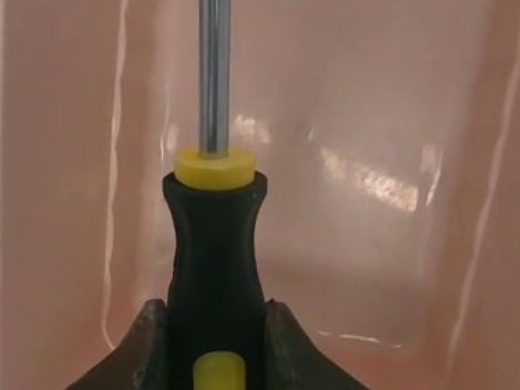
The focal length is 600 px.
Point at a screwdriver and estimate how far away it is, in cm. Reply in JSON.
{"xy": [216, 187], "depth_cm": 12.6}
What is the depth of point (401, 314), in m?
0.339
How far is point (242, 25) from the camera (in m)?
0.313
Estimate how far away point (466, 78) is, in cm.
30.7
